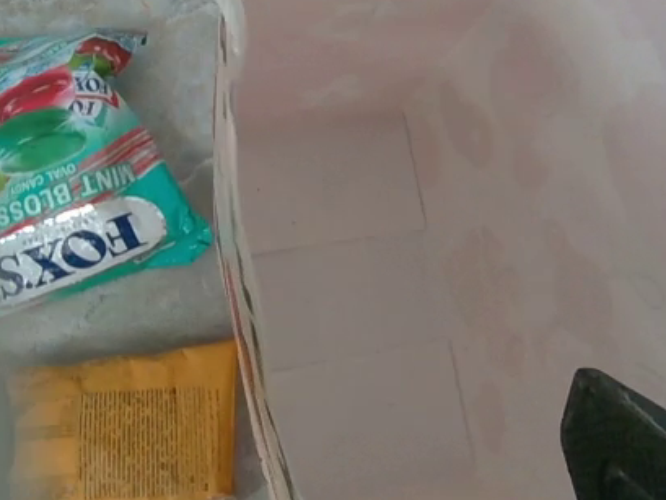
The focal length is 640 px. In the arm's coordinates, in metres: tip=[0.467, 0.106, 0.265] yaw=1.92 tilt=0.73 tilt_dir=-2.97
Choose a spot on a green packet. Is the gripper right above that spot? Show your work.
Green packet: pixel (69, 202)
Spot straight below the gripper: (215, 362)
Error right in the picture ≈ -0.073 m
Error up in the picture ≈ 0.074 m
Picture right, in the arm's axes = (cos(yaw), sin(yaw)) = (cos(1.92), sin(1.92)) = (-0.342, 0.940)
Picture up, in the arm's axes = (-sin(yaw), cos(yaw)) = (-0.940, -0.342)
Move = error right × picture right + error up × picture up = -0.073 × (-0.342, 0.940) + 0.074 × (-0.940, -0.342) = (-0.045, -0.094) m
Target = tip + move = (0.467, 0.106) + (-0.045, -0.094) = (0.422, 0.012) m
Distance to move = √((-0.045)² + (-0.094)²) = 0.104 m
Lined up (within 0.02 m)? 0.104 ≥ 0.02, so no
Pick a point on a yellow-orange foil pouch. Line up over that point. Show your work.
Yellow-orange foil pouch: pixel (124, 460)
Spot straight below the gripper: (215, 362)
Error right in the picture ≈ -0.041 m
Error up in the picture ≈ -0.043 m
Picture right, in the arm's axes = (cos(yaw), sin(yaw)) = (cos(1.92), sin(1.92)) = (-0.342, 0.940)
Picture up, in the arm's axes = (-sin(yaw), cos(yaw)) = (-0.940, -0.342)
Move = error right × picture right + error up × picture up = -0.041 × (-0.342, 0.940) + (-0.043) × (-0.940, -0.342) = (0.054, -0.024) m
Target = tip + move = (0.467, 0.106) + (0.054, -0.024) = (0.521, 0.082) m
Distance to move = √(0.054² + (-0.024)²) = 0.059 m
Lined up to begin with (within 0.02 m)? 0.059 ≥ 0.02, so no
